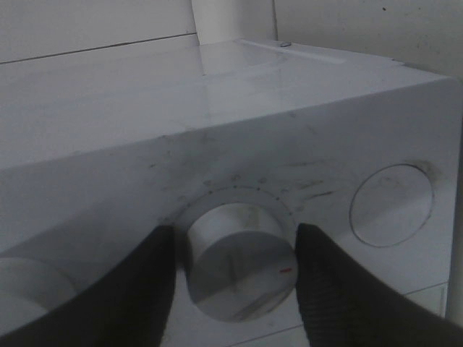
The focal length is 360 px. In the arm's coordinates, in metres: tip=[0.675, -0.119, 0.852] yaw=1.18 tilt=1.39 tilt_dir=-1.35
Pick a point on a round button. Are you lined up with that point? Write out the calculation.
Round button: pixel (391, 207)
Going straight down, the gripper lands at: (232, 253)
Error right in the image ≈ -0.007 m, ignoring height (the point only appears right of the landing spot because of the viewpoint)
Error up in the image ≈ -0.006 m, ignoring height (the point only appears above the landing spot because of the viewpoint)
Image right, in the arm's axes = (cos(yaw), sin(yaw)) = (cos(1.18), sin(1.18)) = (0.381, 0.925)
Image up, in the arm's axes = (-sin(yaw), cos(yaw)) = (-0.925, 0.381)
Move = error right * image right + error up * image up = -0.007 * (0.381, 0.925) + (-0.006) * (-0.925, 0.381) = (0.003, -0.009) m
Goal = tip + move = (0.675, -0.119) + (0.003, -0.009) = (0.678, -0.128) m
Distance to move = sqrt(0.003^2 + (-0.009)^2) = 0.009 m
Lined up (within 0.02 m)? 0.009 < 0.02, so yes
